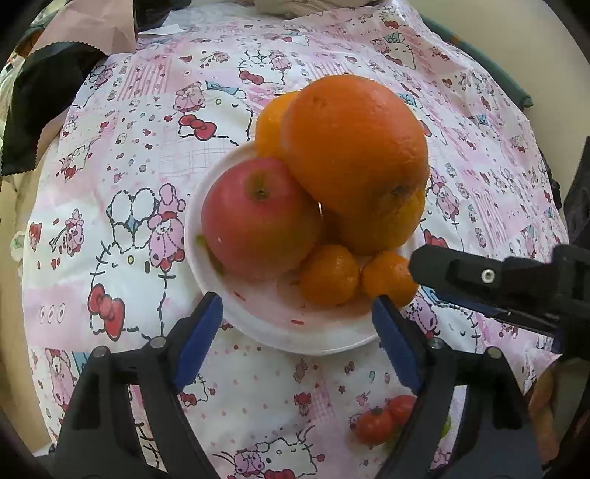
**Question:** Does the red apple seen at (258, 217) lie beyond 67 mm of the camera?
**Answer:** yes

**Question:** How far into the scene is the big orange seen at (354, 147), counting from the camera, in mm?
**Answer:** 78

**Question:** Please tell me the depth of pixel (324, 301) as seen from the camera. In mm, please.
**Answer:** 153

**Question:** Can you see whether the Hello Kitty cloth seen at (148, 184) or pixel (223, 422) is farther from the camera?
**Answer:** Hello Kitty cloth seen at (148, 184)

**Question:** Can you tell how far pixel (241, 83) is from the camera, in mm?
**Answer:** 277

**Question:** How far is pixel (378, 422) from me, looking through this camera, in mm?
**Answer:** 116

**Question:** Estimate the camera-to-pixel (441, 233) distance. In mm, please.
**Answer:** 232

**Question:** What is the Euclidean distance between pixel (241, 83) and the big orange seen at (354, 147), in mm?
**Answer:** 298

